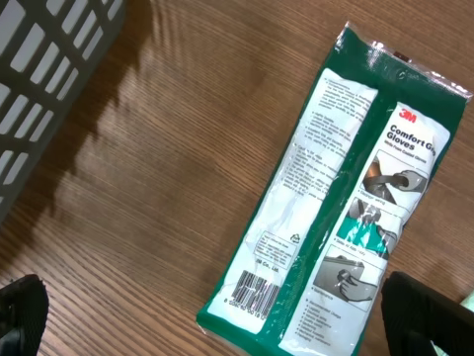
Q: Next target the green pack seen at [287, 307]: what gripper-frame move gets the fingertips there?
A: Right 6.2 centimetres, then down 14.5 centimetres, then forward 12.5 centimetres
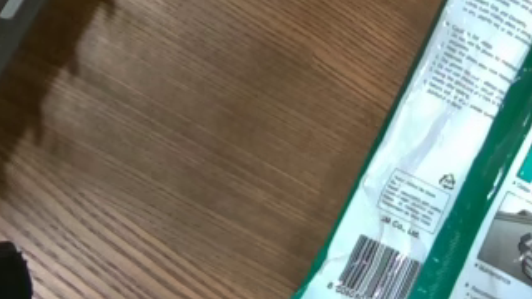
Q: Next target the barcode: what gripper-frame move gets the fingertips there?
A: Right 3.3 centimetres, then down 13.3 centimetres, then forward 12.7 centimetres
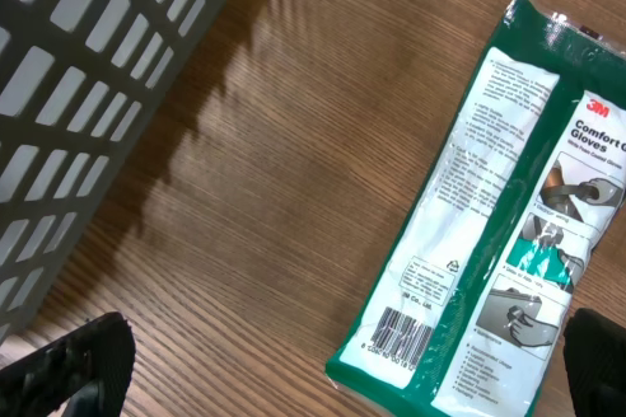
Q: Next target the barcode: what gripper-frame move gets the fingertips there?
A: Right 3.3 centimetres, then down 13.2 centimetres, then forward 12.8 centimetres
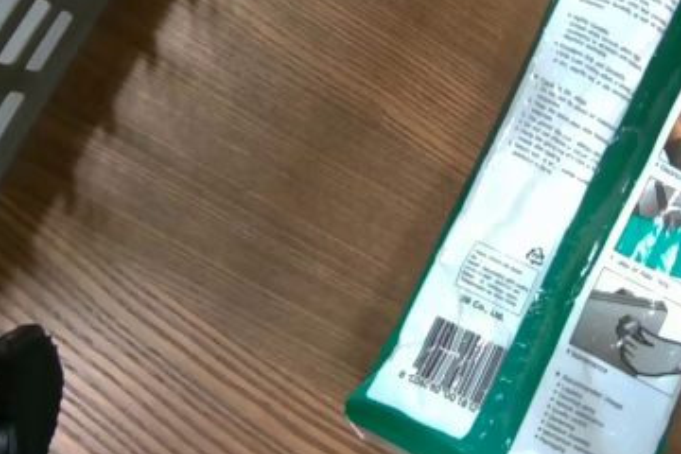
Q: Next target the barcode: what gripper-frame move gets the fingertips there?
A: Right 3.3 centimetres, then down 13.2 centimetres, then forward 12.8 centimetres
